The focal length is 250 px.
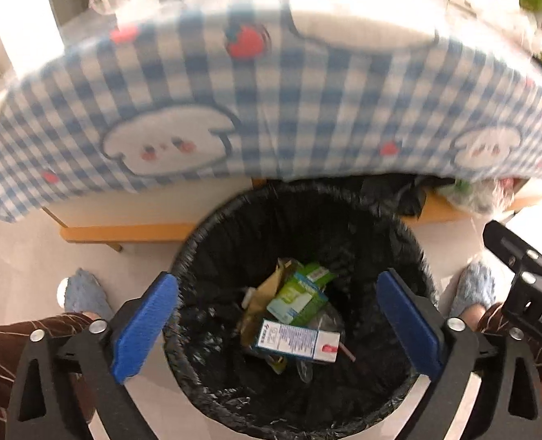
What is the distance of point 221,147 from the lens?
19.8 cm

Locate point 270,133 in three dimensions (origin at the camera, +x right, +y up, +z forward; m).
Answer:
(-0.001, 0.068, 0.189)

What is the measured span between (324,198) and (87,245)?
23.83 inches

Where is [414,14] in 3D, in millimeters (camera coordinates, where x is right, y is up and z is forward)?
(102, 145, 111)

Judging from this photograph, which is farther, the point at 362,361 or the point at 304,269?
the point at 304,269

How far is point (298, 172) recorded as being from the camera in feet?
0.778

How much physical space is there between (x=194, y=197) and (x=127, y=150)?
0.132 m

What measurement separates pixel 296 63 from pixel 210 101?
6.4 cm

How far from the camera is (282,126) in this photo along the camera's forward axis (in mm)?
182

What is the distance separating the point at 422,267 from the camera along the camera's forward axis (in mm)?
234

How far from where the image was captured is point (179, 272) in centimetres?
24.2

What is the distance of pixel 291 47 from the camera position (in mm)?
125

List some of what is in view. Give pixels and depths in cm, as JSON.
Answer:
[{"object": "green box", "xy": [299, 297], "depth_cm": 35.7}, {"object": "black liner", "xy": [213, 240], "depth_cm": 27.6}, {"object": "blue checked cloth", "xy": [278, 110], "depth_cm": 16.8}]

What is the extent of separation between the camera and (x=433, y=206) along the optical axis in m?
0.380

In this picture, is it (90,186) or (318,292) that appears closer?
(90,186)

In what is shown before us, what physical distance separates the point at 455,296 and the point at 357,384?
0.381 metres

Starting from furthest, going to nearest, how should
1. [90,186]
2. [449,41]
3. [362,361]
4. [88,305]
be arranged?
[88,305] > [362,361] > [90,186] > [449,41]

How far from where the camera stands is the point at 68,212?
326 millimetres
